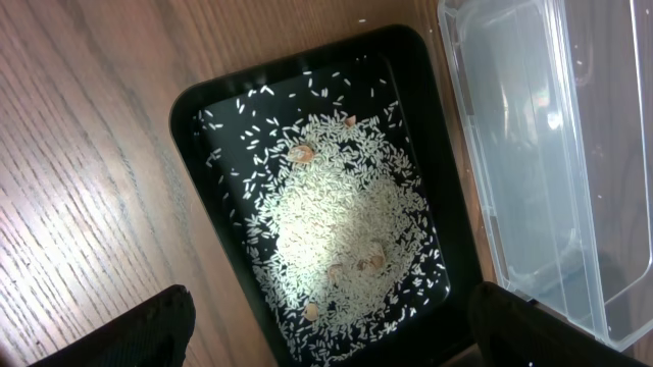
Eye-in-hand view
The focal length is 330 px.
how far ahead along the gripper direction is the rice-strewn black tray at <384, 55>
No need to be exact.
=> 22 centimetres.
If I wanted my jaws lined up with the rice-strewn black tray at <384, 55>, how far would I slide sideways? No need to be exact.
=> 5 centimetres to the right.
